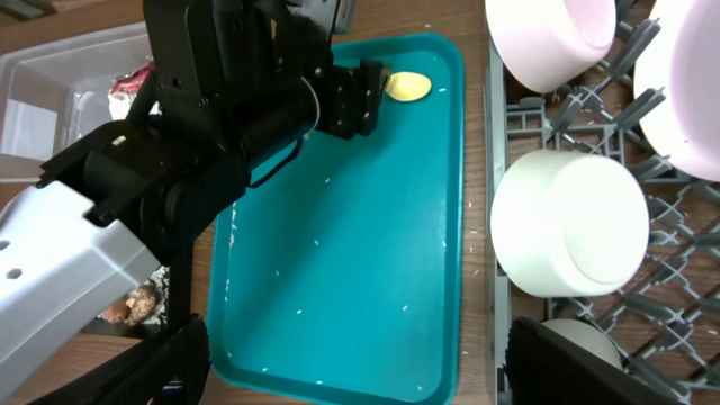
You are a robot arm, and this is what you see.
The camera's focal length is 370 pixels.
How far in front of the tool tip does the grey dish rack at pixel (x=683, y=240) sit along the approach axis, ignoring sideways offset? (in inches) Answer in a sentence. The gripper's remaining advance to be level with the grey dish rack is 8.0 inches.
On which side, left or right, of the fingers is the grey dish rack? Answer in a sentence. Relative to my fingers, the grey dish rack is on my right.
